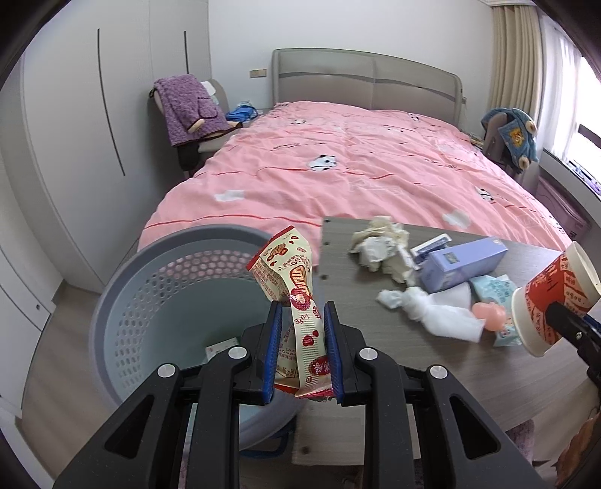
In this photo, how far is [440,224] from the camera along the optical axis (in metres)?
0.464

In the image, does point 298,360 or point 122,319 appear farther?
point 122,319

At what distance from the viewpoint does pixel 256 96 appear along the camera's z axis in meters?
1.906

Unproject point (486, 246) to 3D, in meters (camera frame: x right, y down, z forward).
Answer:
(0.247, -0.014, 0.236)

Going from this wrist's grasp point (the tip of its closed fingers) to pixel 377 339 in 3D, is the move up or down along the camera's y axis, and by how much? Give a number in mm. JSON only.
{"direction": "down", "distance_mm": 45}

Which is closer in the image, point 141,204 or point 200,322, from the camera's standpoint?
point 200,322

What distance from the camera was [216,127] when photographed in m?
1.228

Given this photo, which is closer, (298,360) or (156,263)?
(298,360)

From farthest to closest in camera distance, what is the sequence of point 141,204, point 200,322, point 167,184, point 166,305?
1. point 167,184
2. point 141,204
3. point 200,322
4. point 166,305

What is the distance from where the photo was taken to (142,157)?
1113mm

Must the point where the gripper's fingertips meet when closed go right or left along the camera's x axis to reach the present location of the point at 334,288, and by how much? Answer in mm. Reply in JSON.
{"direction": "right", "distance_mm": 37}

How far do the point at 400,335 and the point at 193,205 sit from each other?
0.533 meters

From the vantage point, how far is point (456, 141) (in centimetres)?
121.2

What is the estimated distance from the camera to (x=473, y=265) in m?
0.221

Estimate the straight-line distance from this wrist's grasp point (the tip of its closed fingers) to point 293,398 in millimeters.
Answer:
69

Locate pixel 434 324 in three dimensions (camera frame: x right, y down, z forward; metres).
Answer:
(0.129, 0.065, 0.191)

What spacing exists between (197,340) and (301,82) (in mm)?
2162

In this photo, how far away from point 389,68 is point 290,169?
1.910 metres

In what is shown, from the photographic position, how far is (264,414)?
0.438 feet

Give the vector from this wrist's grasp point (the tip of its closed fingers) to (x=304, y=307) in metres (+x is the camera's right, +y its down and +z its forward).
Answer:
(0.001, -0.011, -0.023)

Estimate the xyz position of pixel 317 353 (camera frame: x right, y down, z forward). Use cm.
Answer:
(0.7, 4.5, 10.1)

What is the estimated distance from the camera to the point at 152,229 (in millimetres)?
523

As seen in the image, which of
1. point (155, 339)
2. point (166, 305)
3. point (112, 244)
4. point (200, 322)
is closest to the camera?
point (155, 339)

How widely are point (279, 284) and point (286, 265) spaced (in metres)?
0.013

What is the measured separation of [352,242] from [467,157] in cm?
114.1

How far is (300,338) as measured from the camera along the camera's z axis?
10.1cm

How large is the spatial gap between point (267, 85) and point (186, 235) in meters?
2.279
